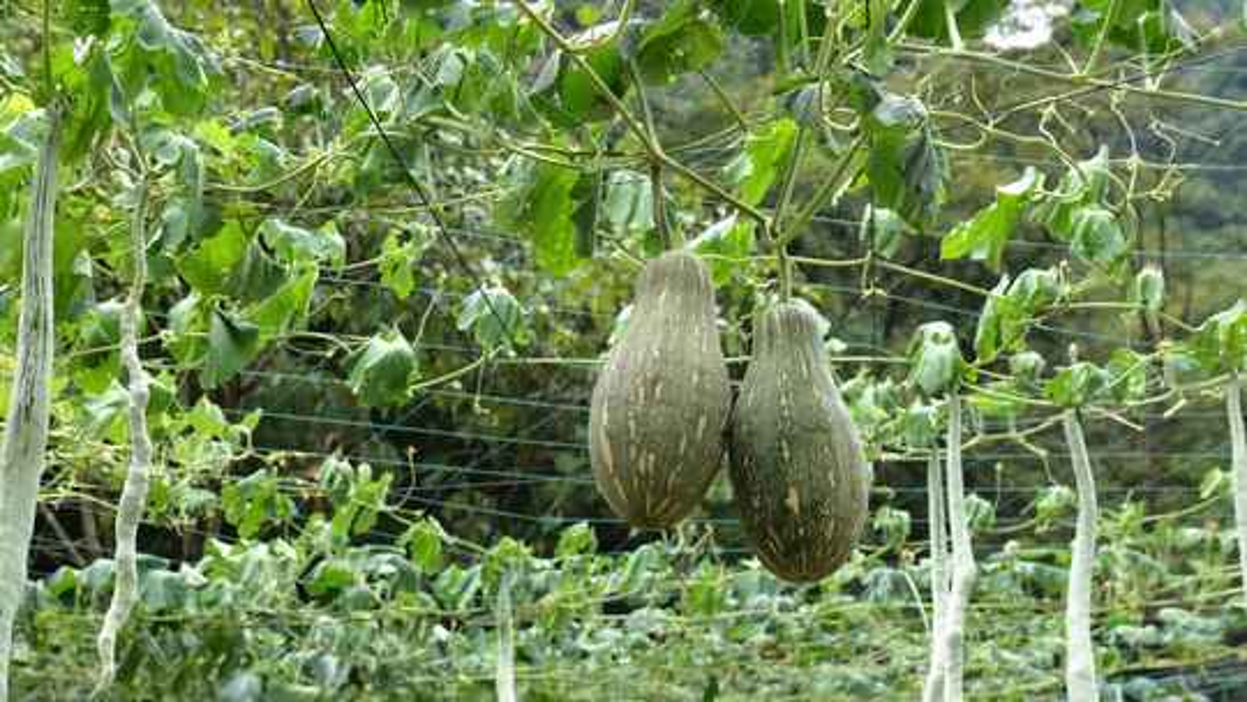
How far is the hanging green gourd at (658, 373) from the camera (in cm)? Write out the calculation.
Edges: (681, 251), (642, 528)
Physical span ≈ 21.9 cm
Span in pixels = √((681 − 642)² + (528 − 251)²) = 280 px
Focal length ≈ 1720 px
Distance from the camera = focal length × physical span ÷ span in pixels = 1720 × 21.9 ÷ 280 = 134.5 cm
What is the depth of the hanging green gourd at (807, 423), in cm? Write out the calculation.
Edges: (761, 312), (827, 576)
Physical span ≈ 21.8 cm
Span in pixels = √((827 − 761)² + (576 − 312)²) = 272 px
Distance from the camera = focal length × physical span ÷ span in pixels = 1720 × 21.8 ÷ 272 = 137.9 cm
